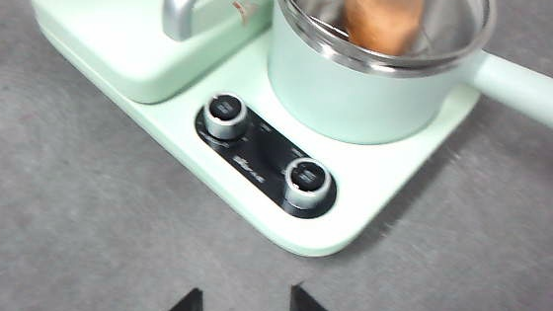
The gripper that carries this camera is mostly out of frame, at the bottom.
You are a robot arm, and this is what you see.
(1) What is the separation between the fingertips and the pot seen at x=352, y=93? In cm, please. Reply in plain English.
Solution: The pot seen at x=352, y=93 is located 22.6 cm from the end effector's fingertips.
